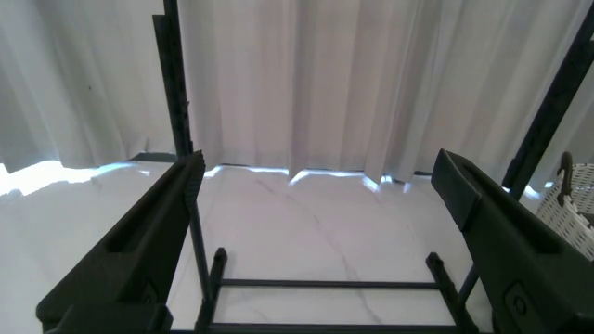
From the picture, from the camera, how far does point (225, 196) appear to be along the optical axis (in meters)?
1.309

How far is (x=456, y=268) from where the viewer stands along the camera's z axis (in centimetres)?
101.8

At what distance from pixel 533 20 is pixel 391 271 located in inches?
44.06

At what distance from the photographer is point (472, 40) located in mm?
1211

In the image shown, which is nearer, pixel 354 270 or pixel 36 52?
pixel 354 270

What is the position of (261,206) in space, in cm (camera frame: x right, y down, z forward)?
(-14.4, 15.6, 126.2)

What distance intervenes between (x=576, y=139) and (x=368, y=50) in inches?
44.01

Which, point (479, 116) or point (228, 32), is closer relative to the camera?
point (228, 32)

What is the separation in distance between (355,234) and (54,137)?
52.50 inches

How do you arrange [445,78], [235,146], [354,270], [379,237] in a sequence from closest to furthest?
[354,270], [379,237], [445,78], [235,146]

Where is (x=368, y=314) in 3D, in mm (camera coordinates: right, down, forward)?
(205, 413, 856)

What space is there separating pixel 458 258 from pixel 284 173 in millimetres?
823

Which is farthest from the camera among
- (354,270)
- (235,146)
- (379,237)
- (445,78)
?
(235,146)

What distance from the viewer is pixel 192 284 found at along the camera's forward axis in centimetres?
91.1

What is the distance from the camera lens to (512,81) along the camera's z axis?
1.298 meters

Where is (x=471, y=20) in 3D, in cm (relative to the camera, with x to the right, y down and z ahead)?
(69.0, -58.3, 117.5)

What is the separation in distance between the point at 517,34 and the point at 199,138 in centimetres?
140.9

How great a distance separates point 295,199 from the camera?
1.314m

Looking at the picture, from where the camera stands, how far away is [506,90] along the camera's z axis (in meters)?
1.321

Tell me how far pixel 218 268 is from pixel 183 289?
11.5cm

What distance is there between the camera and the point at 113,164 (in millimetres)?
1479

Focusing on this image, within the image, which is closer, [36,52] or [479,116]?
[36,52]

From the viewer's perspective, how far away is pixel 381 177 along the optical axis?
151.0 centimetres
